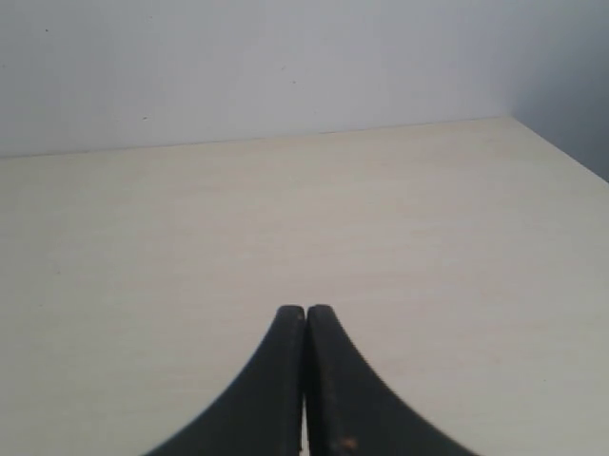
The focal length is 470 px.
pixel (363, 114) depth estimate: 27.9 inches
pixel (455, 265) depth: 17.4 inches
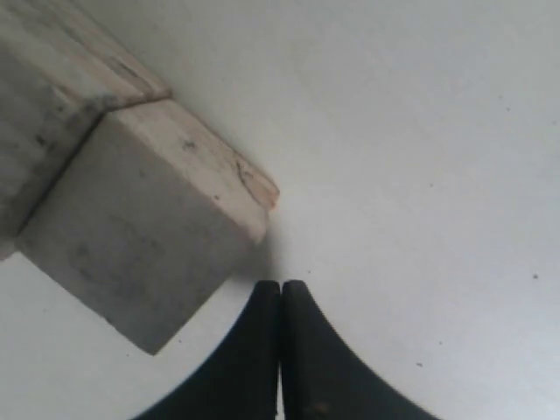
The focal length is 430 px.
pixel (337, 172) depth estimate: 4.8 inches
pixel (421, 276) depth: 5.1 inches
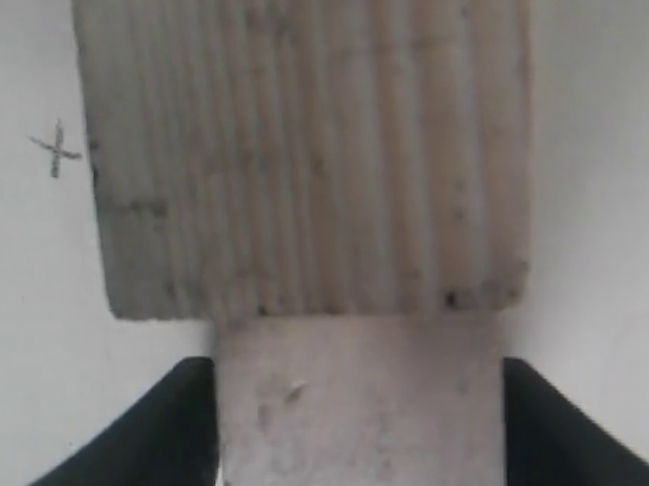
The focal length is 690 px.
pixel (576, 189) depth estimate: 4.9 inches
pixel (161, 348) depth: 5.3 inches
